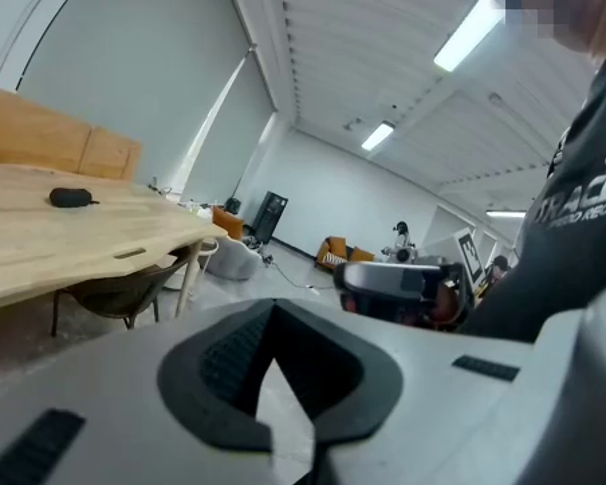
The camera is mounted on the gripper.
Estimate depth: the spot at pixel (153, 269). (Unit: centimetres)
55.3 cm from the camera.
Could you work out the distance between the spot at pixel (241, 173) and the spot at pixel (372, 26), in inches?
About 118.0 in apart.
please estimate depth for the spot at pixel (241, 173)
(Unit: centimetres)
345.9 cm or so.
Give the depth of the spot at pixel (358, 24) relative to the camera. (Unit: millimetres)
The depth is 1274 mm.
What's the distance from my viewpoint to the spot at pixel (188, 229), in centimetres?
Approximately 80.1 cm.
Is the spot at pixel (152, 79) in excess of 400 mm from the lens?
Yes
